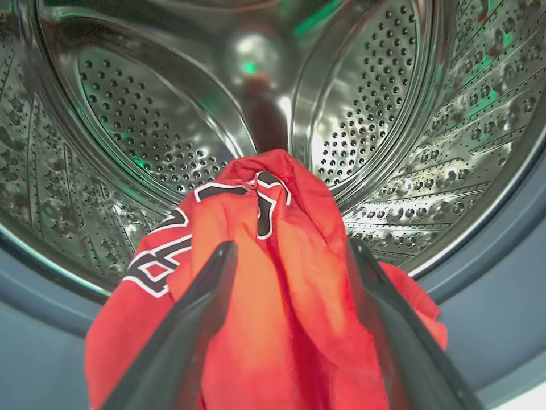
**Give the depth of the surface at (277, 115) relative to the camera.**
38 cm.

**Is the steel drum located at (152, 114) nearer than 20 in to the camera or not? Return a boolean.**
True

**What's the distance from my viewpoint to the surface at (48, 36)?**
30 cm.

